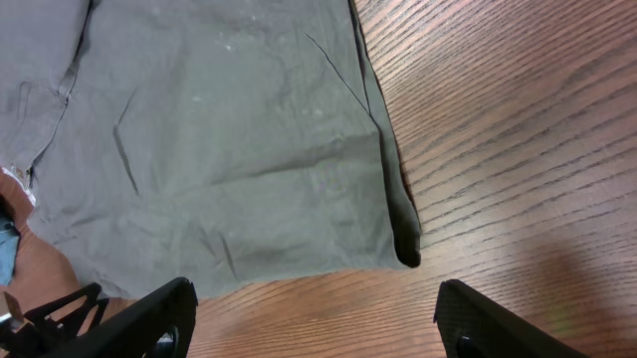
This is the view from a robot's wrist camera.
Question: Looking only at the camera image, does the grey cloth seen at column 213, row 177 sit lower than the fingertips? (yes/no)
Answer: No.

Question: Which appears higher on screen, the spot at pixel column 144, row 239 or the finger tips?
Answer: The spot at pixel column 144, row 239.

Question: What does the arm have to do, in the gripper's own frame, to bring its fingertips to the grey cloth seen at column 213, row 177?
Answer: 9.6 centimetres to the left, 5.3 centimetres down, 20.0 centimetres forward.

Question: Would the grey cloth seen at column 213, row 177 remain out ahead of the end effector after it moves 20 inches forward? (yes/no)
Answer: No.

